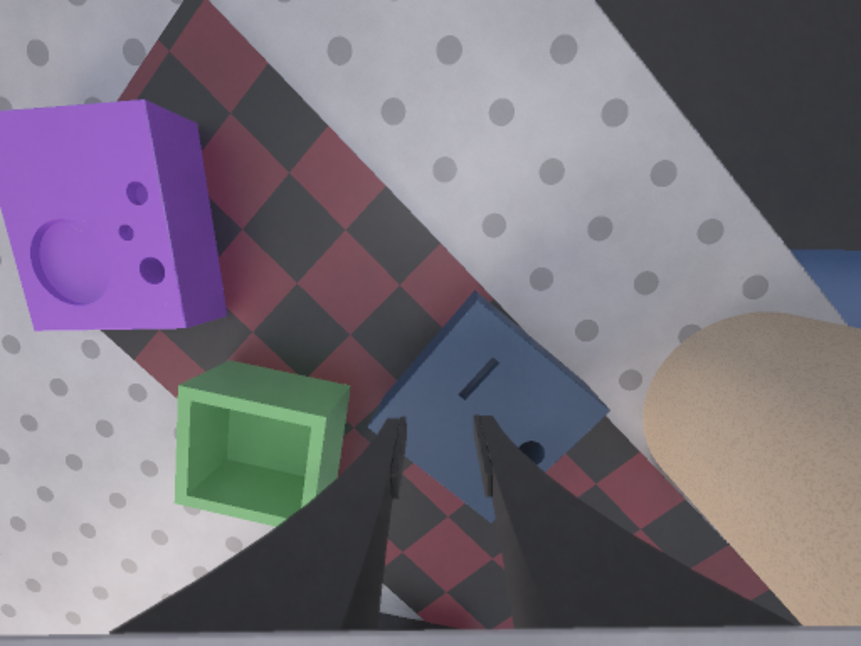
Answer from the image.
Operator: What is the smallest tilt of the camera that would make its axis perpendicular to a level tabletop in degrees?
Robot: 13
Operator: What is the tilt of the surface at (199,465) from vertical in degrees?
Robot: 0
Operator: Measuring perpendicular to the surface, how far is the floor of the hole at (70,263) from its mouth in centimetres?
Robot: 0.4
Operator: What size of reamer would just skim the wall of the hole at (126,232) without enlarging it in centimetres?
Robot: 0.8
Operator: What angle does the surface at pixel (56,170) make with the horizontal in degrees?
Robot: 0
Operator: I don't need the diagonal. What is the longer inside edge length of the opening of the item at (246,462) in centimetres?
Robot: 6.7
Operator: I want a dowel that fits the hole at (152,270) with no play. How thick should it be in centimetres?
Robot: 1.4
